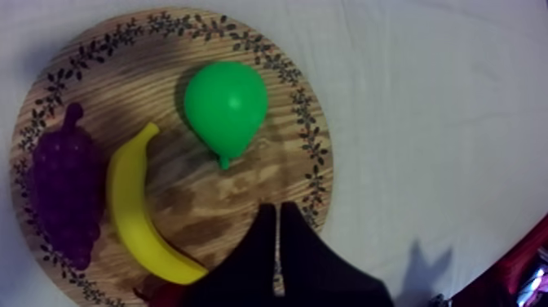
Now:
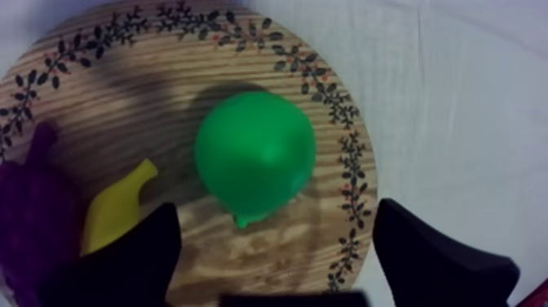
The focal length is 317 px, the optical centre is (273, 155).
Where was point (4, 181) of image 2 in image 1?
[46, 146]
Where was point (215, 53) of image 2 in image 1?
[191, 43]
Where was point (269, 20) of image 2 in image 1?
[225, 17]
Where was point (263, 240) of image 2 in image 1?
[244, 180]
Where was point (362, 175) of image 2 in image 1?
[313, 121]
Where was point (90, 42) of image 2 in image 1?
[103, 45]
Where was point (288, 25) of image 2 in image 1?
[239, 18]
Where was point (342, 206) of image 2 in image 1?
[303, 147]
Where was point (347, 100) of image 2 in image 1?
[291, 65]
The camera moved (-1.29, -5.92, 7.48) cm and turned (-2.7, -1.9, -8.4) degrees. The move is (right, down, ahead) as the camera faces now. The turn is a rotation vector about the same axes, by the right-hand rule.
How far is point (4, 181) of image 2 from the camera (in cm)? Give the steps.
Same point in image 1: (46, 146)
Lens distortion: too large to triangulate
Estimated depth ~ 13.6 cm
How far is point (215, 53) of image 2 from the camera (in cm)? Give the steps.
Same point in image 1: (191, 43)
Lens distortion: too large to triangulate
Estimated depth ~ 19.0 cm
